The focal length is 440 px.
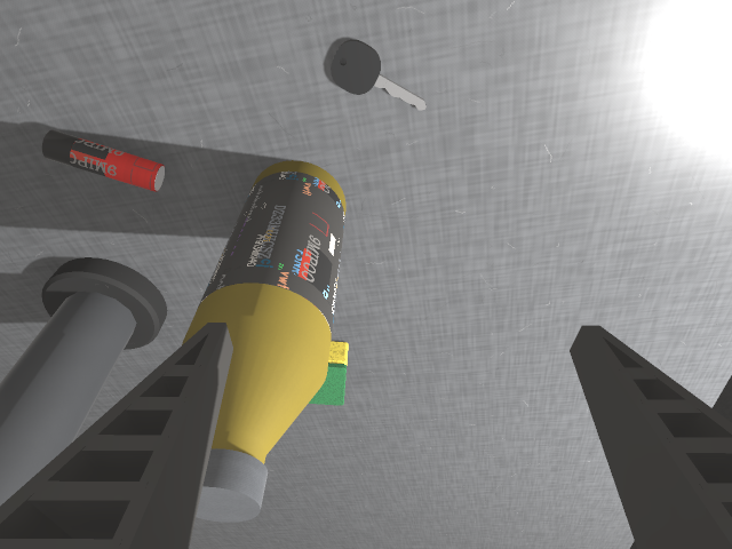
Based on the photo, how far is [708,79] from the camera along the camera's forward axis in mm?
242

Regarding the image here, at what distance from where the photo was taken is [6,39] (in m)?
0.24

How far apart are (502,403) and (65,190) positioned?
16.74 inches

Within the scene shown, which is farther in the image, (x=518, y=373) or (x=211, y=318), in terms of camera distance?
(x=518, y=373)

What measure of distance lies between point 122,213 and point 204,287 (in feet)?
0.27

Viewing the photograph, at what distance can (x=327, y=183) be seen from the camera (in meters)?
0.28

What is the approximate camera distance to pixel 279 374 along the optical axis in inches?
6.78

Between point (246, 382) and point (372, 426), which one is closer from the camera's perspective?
point (246, 382)

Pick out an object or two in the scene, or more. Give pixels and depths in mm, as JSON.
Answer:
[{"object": "bottle", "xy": [270, 325], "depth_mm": 176}, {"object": "battery", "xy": [103, 160], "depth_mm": 265}, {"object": "key", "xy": [366, 72], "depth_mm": 240}]

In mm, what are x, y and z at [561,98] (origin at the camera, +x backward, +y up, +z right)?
(-250, 101, 112)

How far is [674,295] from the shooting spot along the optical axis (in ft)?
1.14

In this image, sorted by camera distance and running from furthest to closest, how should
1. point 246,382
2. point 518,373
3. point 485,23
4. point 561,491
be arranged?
point 561,491 > point 518,373 > point 485,23 > point 246,382

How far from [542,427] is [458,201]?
0.31m

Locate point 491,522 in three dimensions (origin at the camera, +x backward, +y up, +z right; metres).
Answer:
(-0.657, -0.373, 0.189)

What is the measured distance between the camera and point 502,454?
1.712 ft

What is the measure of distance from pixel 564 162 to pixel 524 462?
1.318 feet

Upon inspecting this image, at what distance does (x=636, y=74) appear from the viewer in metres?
0.24

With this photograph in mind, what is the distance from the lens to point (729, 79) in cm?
24.1
